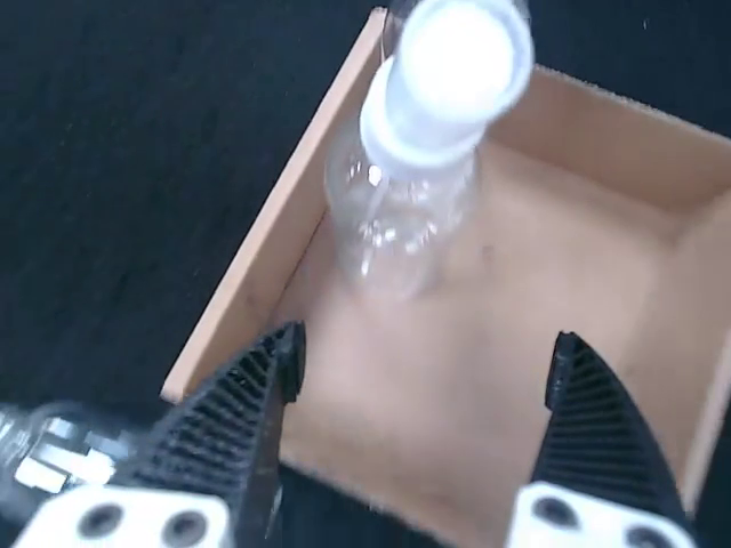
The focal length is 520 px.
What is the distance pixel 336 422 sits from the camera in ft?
0.68

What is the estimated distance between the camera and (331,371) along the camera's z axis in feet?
0.69

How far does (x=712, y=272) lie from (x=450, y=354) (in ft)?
0.32

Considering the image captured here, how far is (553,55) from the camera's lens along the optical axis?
0.808 ft

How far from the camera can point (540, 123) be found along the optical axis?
0.729ft

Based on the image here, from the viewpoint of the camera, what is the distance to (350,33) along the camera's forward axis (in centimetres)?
24.2

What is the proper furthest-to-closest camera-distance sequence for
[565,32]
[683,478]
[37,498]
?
[565,32] > [37,498] > [683,478]

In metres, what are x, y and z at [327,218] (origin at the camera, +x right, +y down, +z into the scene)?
(-0.014, -0.022, 0.228)

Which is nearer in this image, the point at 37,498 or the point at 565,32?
the point at 37,498

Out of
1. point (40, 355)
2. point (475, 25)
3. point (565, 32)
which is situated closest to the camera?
point (475, 25)

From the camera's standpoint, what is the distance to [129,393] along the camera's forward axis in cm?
20.9

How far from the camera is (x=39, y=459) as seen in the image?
0.18 m

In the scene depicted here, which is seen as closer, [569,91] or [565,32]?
[569,91]

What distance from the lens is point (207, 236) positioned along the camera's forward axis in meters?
0.22

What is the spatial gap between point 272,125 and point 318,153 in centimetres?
5.2

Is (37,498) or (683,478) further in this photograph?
(37,498)

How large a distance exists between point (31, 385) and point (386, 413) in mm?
144

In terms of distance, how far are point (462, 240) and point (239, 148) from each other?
0.11m

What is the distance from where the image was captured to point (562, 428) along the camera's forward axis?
0.314 ft

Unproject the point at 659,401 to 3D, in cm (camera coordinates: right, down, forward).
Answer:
(10.4, 4.6, 18.0)

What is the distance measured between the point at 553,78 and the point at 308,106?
10.3 cm

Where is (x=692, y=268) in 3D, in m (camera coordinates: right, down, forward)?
(0.126, 0.000, 0.197)

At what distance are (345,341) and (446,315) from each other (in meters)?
0.04
